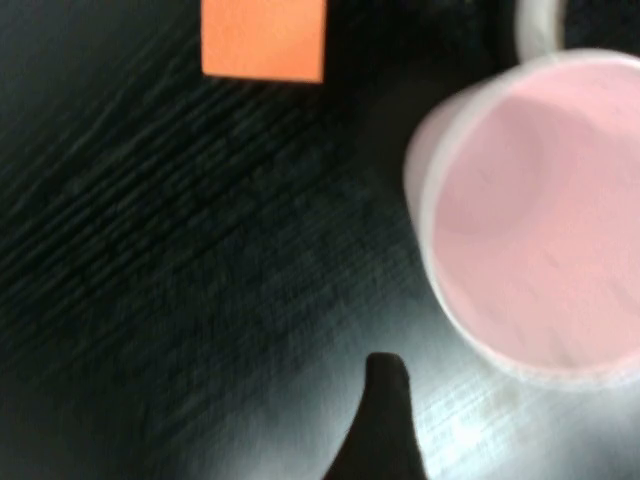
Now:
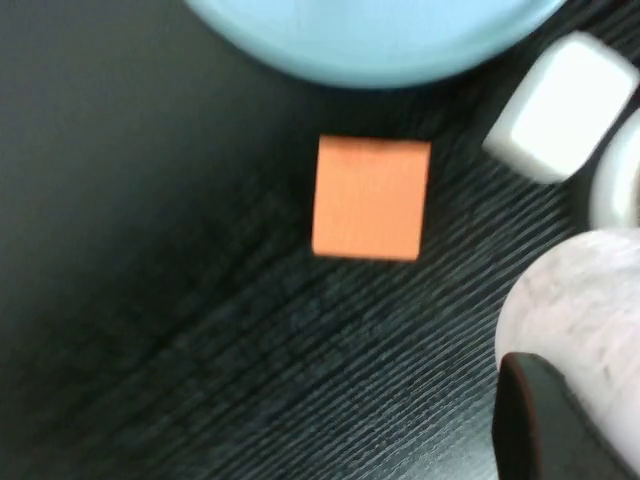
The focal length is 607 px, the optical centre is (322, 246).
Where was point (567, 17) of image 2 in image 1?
out of view
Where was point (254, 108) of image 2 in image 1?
out of view
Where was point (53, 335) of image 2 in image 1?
out of view
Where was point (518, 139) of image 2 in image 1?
out of view
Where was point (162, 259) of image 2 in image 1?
[44, 92]
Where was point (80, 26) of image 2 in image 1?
out of view
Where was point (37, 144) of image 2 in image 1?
out of view
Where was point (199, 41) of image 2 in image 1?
out of view
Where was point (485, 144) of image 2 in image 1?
out of view
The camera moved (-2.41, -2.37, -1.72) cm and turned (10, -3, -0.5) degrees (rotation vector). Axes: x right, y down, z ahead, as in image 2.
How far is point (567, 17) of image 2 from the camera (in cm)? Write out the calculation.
Match in image 1: out of view, so can't triangulate
Estimated depth ~ 25.8 cm
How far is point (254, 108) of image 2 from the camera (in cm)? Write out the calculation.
Match in image 1: out of view, so can't triangulate
Estimated depth ~ 26.2 cm
